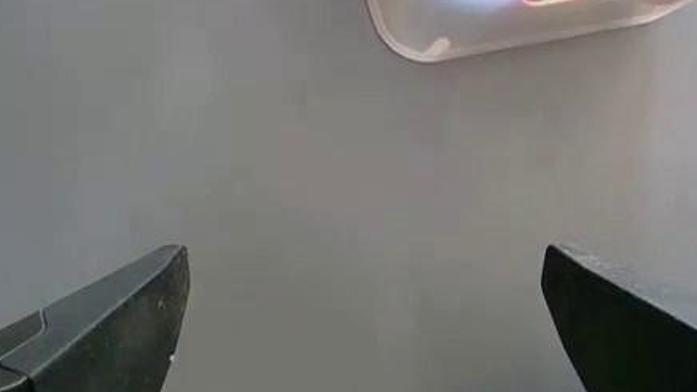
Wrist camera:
camera range to point x=287, y=131 ... 223 mm.
point x=144, y=66 vs point x=101, y=305 nearer ... Point x=101, y=305.
camera depth of point x=556, y=207 ... 251 mm.
depth at point x=546, y=179 ... 252 mm.
point x=215, y=67 or point x=93, y=289 farther away ... Point x=215, y=67.
Euclidean distance point x=215, y=67 to point x=287, y=131 ... 41 mm.
